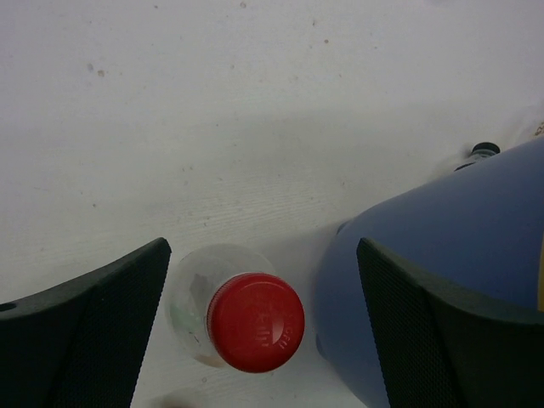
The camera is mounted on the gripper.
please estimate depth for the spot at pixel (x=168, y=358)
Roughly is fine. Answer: About 30cm.
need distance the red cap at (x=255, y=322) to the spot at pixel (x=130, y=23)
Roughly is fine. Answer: About 36cm.
